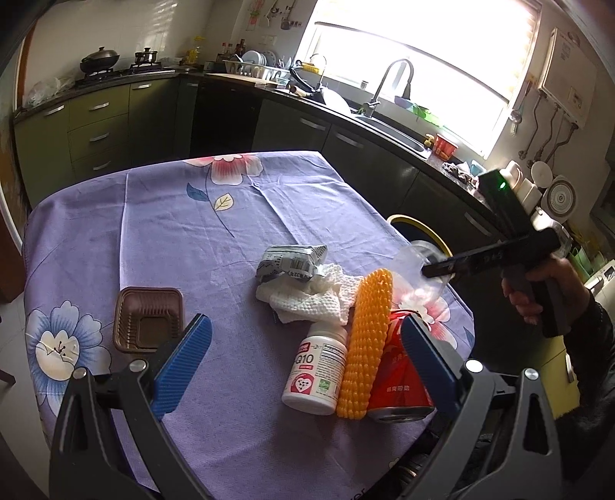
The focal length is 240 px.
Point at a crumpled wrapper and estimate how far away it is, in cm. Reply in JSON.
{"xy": [291, 264], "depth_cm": 25.2}
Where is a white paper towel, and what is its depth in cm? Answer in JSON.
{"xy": [311, 298], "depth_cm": 23.3}
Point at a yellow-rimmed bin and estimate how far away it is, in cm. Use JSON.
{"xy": [418, 225], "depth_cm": 63.8}
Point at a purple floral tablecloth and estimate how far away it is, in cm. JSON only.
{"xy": [153, 230], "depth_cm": 27.3}
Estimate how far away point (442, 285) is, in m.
0.25
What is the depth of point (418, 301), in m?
0.24
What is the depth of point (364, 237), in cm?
40.8
